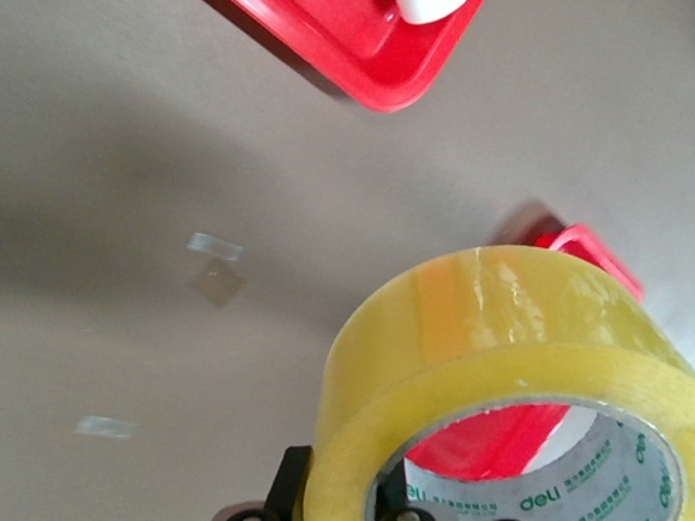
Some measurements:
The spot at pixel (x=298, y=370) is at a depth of 0.415 m.
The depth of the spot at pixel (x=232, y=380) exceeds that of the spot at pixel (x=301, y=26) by 0.119 m.
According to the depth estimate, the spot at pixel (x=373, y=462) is 0.130 m from the camera.
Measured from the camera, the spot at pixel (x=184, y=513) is 0.419 m away.
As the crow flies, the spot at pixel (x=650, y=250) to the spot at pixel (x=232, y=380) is 0.554 m.
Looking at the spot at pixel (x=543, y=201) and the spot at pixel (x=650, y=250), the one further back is the spot at pixel (x=650, y=250).
